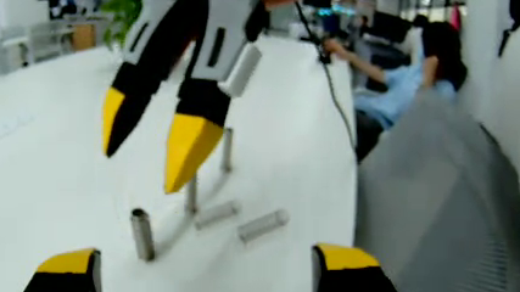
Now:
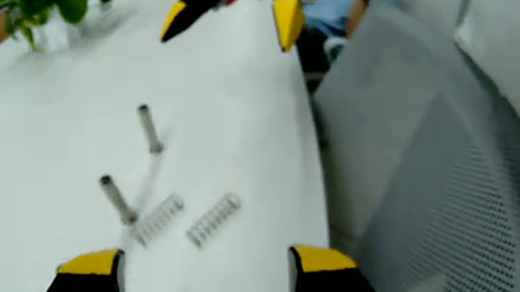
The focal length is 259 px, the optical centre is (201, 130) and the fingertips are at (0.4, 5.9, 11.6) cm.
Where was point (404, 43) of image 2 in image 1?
[436, 123]
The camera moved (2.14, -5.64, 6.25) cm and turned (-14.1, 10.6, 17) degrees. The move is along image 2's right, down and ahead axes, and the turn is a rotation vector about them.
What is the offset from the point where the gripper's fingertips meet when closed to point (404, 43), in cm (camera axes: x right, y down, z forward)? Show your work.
Same point in image 1: (436, 123)
Lens distortion: too large to triangulate
Depth ≈ 17.9 cm
Right of the camera ≈ 19.3 cm
Down from the camera ≈ -8.3 cm
Offset = (right, down, depth) - fingertips = (19.3, -8.3, 17.9) - (0.4, 5.9, 11.6) = (18.9, -14.2, 6.3) cm
Between the fingers? no
